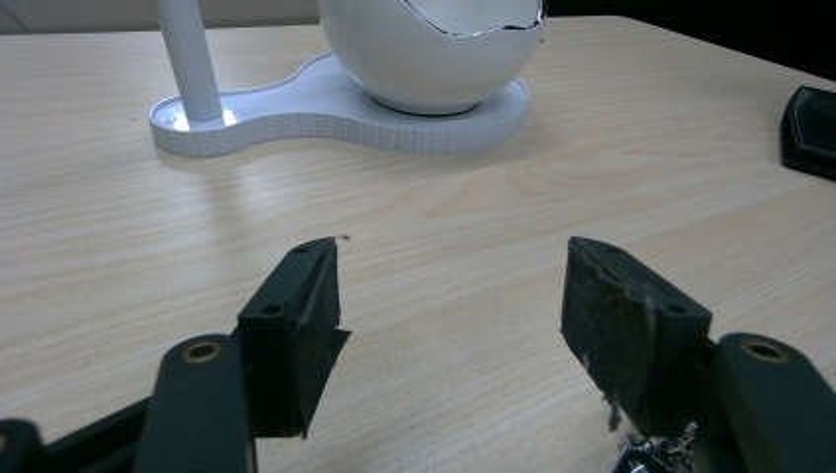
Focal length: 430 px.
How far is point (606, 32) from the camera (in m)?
0.562
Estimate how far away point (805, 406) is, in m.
0.052
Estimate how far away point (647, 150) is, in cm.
29.1
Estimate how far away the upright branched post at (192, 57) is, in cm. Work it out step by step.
Real size: about 2.0 cm
Edges: (170, 63), (208, 54)
Size in the image = sqrt((208 - 170)^2 + (63 - 54)^2) = 39 px
Distance from the camera = focal length * real size / size in the image = 430 * 2.0 / 39 = 22.1 cm
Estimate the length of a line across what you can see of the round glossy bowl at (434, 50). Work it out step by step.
Real size: about 11.1 cm
Edges: (338, 58), (529, 58)
Size in the image = 529 - 338 = 191 px
